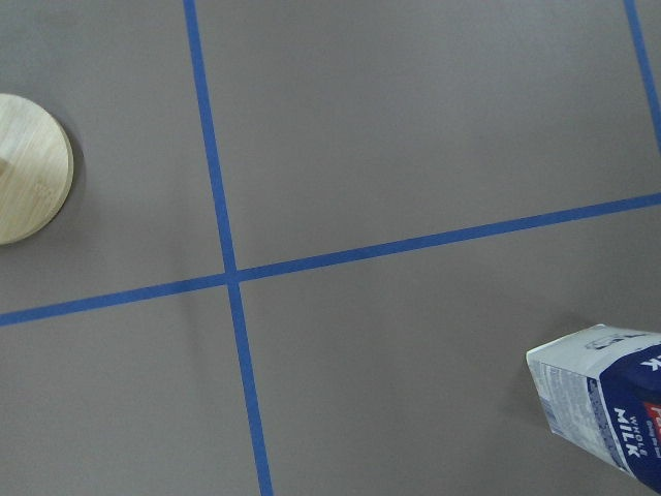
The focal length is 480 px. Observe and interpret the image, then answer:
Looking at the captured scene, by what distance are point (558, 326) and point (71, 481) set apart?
42.9 cm

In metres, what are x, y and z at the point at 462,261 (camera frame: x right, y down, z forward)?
(0.114, 0.010, 0.419)

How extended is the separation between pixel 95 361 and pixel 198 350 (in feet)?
0.284

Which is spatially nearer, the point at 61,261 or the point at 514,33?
the point at 61,261

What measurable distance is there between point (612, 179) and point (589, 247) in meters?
0.067

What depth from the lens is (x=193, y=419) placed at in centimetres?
40.1

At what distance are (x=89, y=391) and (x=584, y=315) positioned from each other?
42.7 cm

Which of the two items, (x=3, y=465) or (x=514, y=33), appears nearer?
(x=3, y=465)

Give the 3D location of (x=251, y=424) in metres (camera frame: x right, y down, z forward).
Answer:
(-0.066, 0.145, 0.401)

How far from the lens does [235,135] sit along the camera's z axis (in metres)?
0.425

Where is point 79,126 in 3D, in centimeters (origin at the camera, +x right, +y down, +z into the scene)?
(-22.2, -10.9, 42.2)

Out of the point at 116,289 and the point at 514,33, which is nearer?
the point at 116,289

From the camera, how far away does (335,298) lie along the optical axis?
1.356 feet

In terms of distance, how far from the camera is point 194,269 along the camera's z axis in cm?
41.3

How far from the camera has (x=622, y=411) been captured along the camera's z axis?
0.974ft

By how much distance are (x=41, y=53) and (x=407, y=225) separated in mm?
360

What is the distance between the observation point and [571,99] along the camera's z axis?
17.17 inches

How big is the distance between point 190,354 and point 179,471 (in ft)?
0.313

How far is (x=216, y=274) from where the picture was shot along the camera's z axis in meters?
0.413

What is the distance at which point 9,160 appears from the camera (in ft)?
1.324

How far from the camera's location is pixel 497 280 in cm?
41.9
